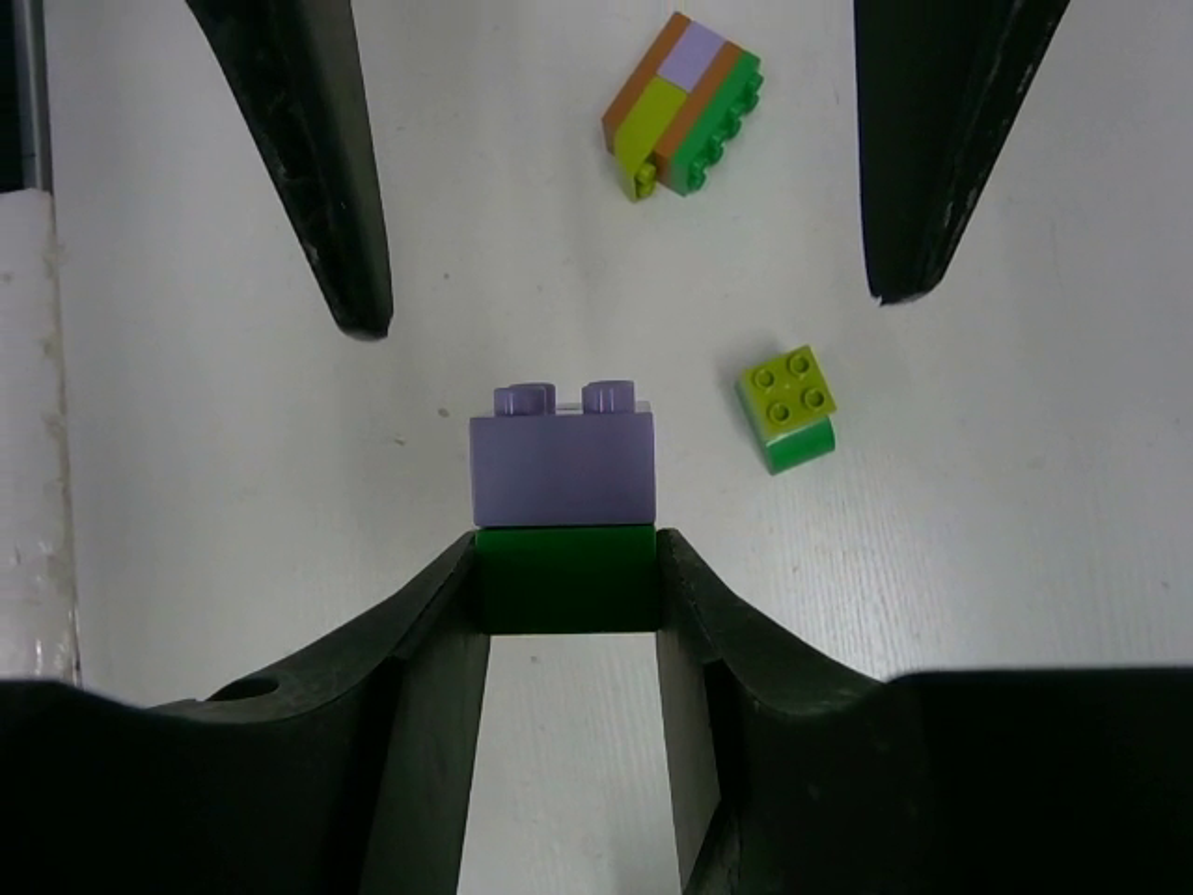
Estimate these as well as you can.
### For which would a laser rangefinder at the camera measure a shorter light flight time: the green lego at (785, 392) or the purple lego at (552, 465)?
the purple lego

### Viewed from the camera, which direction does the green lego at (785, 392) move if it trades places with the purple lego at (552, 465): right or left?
left

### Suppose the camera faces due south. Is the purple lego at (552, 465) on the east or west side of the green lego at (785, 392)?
east

